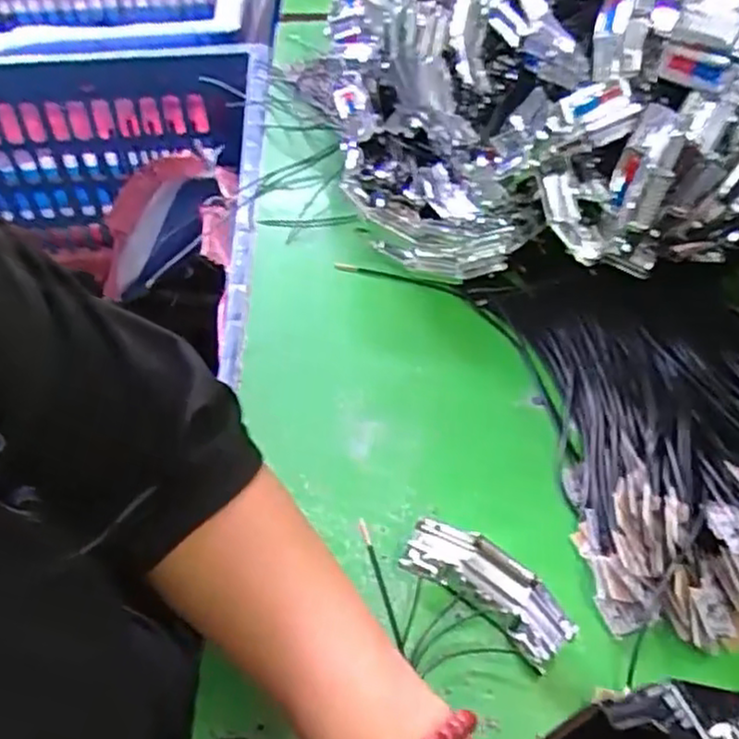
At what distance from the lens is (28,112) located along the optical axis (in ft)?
3.233

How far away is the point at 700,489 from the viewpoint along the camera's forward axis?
425mm

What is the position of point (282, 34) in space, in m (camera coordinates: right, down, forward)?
(-0.110, -0.422, 0.908)

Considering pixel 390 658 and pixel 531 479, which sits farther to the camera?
pixel 531 479

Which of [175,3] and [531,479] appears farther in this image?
[175,3]

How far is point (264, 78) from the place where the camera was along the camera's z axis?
0.825 metres

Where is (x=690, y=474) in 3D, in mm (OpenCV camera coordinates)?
(195, 64, 437)

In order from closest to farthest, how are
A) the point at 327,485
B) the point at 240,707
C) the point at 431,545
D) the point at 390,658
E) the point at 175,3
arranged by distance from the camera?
the point at 390,658 < the point at 240,707 < the point at 431,545 < the point at 327,485 < the point at 175,3

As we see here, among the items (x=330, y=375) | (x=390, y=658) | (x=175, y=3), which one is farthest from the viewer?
(x=175, y=3)

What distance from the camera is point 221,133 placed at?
102.3cm

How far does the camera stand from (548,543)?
0.431 meters

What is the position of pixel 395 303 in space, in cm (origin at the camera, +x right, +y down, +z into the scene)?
(2.0, -5.2, 56.8)

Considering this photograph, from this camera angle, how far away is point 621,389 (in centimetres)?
48.9

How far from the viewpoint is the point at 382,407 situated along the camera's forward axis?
50.3cm

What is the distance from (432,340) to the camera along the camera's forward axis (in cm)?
54.1

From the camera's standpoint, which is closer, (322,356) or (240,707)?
(240,707)

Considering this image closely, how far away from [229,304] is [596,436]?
0.312 m

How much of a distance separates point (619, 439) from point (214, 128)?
780 mm

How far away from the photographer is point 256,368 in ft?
1.772

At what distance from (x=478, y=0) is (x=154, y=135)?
0.629 meters

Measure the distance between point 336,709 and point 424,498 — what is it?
0.618 ft

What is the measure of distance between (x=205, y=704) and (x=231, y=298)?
0.337 meters

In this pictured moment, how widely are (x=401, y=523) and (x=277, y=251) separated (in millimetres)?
282
